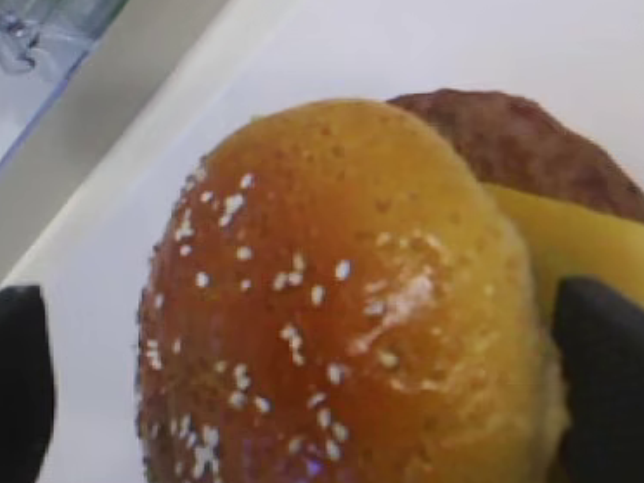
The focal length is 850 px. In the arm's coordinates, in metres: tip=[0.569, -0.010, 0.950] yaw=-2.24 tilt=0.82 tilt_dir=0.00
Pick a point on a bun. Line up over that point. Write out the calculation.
Bun: at (352, 412)
Where the gripper would land: (298, 374)
Offset right in the picture ≈ 0.017 m
Offset up in the picture ≈ -0.005 m
Picture right, in the arm's axes = (cos(yaw), sin(yaw)) = (cos(-2.24), sin(-2.24)) = (-0.620, -0.784)
Picture up, in the arm's axes = (-sin(yaw), cos(yaw)) = (0.784, -0.620)
Move = offset right × picture right + offset up × picture up = 0.017 × (-0.620, -0.784) + (-0.005) × (0.784, -0.620) = (-0.014, -0.010) m
Target = tip + move = (0.569, -0.010) + (-0.014, -0.010) = (0.555, -0.020) m
Length of the move = √((-0.014)² + (-0.010)²) = 0.017 m
Already lined up (within 0.02 m)? 0.017 < 0.02, so yes
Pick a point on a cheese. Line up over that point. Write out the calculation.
Cheese: at (572, 239)
Where the gripper would land: (298, 374)
Offset right in the picture ≈ 0.030 m
Offset up in the picture ≈ 0.021 m
Picture right, in the arm's axes = (cos(yaw), sin(yaw)) = (cos(-2.24), sin(-2.24)) = (-0.620, -0.784)
Picture up, in the arm's axes = (-sin(yaw), cos(yaw)) = (0.784, -0.620)
Move = offset right × picture right + offset up × picture up = 0.030 × (-0.620, -0.784) + 0.021 × (0.784, -0.620) = (-0.002, -0.037) m
Target = tip + move = (0.569, -0.010) + (-0.002, -0.037) = (0.567, -0.047) m
Length of the move = √((-0.002)² + (-0.037)²) = 0.037 m
Already lined up (within 0.02 m)? 0.037 ≥ 0.02, so no
